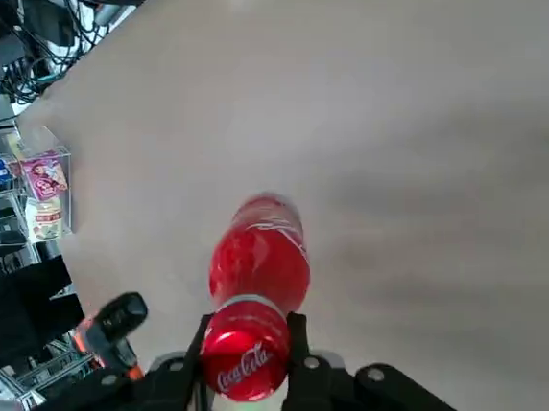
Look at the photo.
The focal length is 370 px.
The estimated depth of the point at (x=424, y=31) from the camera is 39.6 centimetres.
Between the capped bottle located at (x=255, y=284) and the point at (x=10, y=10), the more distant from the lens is the point at (x=10, y=10).
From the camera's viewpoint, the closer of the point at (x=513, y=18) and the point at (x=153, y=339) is the point at (x=513, y=18).
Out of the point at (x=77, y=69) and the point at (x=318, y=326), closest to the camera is the point at (x=318, y=326).
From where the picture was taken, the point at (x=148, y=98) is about 74.7 centimetres away.
